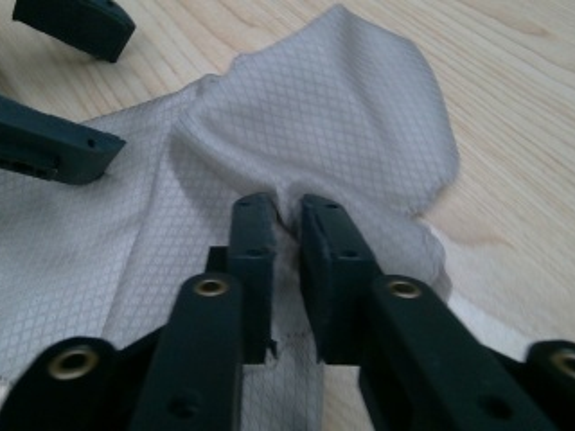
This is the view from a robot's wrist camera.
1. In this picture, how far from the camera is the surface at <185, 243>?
0.110 m
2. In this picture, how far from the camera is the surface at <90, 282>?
0.107 m
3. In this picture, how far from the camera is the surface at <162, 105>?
0.147 m
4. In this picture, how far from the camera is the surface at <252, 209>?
0.095 m
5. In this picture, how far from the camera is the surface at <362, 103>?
0.127 m
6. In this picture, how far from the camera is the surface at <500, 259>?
0.132 m
